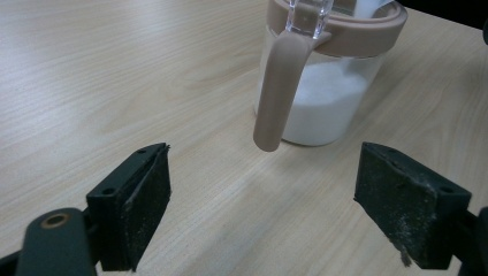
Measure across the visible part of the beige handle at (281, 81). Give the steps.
Physical size: about 6.4 cm
Endpoints: (254, 139), (303, 35)
Size in the image = sqrt((303 - 254)^2 + (139 - 35)^2) = 115 px
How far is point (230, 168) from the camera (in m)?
0.173
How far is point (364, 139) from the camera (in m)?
0.203
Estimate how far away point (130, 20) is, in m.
0.320
